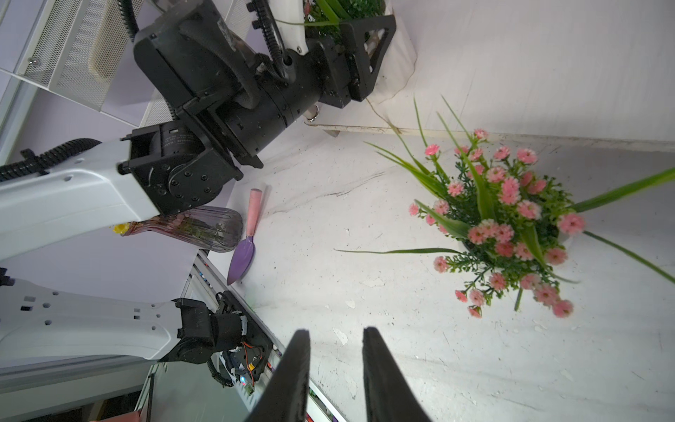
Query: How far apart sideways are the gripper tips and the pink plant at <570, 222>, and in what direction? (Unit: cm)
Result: It's 13 centimeters right.
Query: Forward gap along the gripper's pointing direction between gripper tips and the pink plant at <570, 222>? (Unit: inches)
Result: Around 2 inches forward.
